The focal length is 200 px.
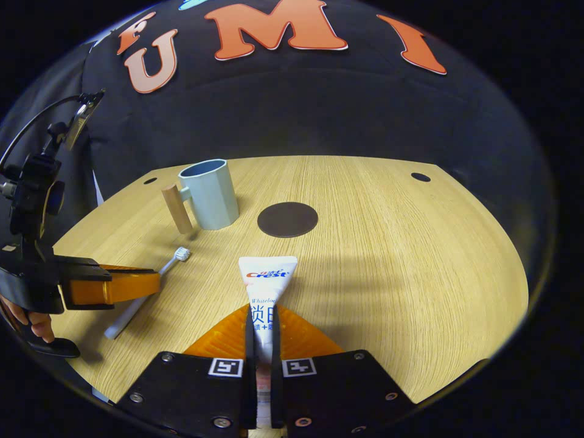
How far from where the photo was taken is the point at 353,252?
0.702 ft

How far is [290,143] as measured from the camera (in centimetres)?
52.1

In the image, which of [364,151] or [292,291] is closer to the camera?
[292,291]

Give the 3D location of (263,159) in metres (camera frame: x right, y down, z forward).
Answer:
(-0.079, -0.196, 0.538)

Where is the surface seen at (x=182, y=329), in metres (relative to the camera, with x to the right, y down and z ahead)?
(-0.097, 0.117, 0.130)

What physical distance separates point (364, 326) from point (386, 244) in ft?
0.400

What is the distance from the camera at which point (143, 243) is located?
0.238 m

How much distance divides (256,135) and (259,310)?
52.8 centimetres

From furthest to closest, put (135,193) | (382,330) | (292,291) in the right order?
1. (135,193)
2. (292,291)
3. (382,330)

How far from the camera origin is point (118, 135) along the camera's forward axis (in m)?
0.471

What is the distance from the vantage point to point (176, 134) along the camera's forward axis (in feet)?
1.718

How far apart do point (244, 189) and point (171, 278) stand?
242 mm

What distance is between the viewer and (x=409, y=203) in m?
0.301

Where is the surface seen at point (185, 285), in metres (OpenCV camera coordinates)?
(-0.112, 0.083, 0.176)

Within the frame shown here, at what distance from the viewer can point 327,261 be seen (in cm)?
20.5

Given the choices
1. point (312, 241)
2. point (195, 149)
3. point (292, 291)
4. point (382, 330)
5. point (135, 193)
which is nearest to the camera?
point (382, 330)

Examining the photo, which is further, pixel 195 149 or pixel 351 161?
pixel 195 149

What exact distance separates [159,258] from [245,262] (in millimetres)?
144

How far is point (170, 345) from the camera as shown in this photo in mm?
112

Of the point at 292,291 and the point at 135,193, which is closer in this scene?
the point at 292,291

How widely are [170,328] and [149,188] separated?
0.482 metres

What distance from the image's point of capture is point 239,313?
0.394ft

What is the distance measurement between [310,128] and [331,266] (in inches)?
17.04
